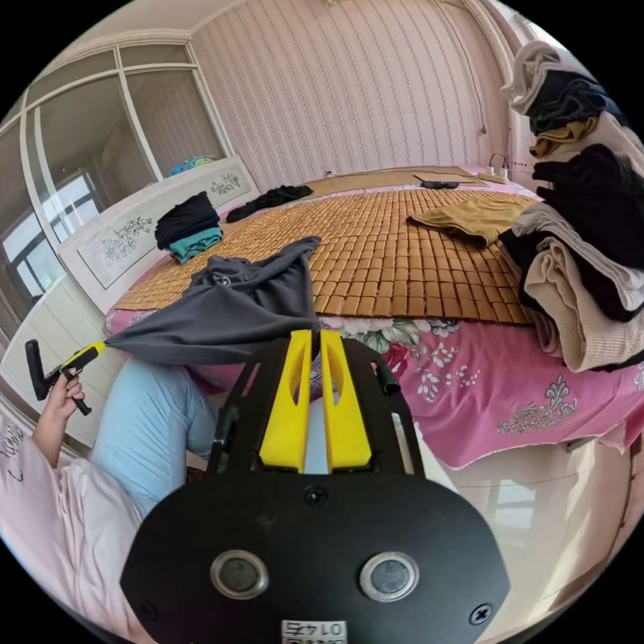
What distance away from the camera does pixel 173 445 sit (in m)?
0.314

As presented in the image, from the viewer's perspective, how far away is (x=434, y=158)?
4.078 ft

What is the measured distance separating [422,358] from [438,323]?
5.3cm

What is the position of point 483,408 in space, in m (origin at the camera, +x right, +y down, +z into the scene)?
(0.179, 0.092, 0.178)

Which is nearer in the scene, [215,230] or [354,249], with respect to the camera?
[354,249]

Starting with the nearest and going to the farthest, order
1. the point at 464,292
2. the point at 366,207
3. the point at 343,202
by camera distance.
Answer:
the point at 464,292, the point at 366,207, the point at 343,202

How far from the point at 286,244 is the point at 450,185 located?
29.02 inches

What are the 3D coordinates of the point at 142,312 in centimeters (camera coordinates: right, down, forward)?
(-59.4, -4.0, 54.5)

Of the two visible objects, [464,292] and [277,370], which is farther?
[464,292]

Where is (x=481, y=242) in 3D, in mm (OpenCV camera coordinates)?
(302, -153, 317)

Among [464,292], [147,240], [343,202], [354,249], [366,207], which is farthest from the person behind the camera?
[147,240]

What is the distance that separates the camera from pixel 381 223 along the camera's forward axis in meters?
0.505

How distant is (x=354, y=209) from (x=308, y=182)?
137.5cm

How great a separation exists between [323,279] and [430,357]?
0.216 meters

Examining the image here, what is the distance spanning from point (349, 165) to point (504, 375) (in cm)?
193.0

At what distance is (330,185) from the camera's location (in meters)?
1.204

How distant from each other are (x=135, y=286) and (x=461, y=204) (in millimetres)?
1514

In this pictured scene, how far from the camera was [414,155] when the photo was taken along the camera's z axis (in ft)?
4.221

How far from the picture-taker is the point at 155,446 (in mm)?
274

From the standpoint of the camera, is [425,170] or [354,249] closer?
[354,249]

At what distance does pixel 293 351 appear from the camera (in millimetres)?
100

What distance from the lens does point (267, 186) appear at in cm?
181.9

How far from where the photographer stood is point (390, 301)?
277mm
